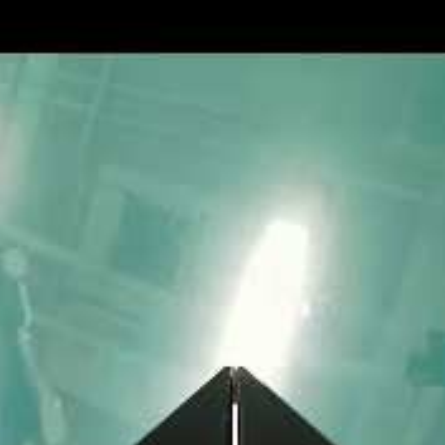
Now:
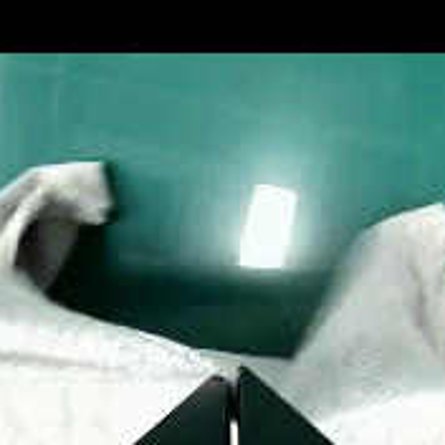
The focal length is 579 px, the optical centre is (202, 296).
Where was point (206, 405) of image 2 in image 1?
on the gripper
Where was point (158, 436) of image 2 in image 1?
on the gripper
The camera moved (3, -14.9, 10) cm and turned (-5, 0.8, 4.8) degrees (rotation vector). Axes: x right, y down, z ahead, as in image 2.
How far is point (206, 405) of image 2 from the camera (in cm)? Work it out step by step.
In image 1: it moves with the camera, so can't triangulate
Depth ~ 13.6 cm
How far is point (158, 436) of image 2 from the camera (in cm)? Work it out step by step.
In image 1: it moves with the camera, so can't triangulate
Depth ~ 12.0 cm
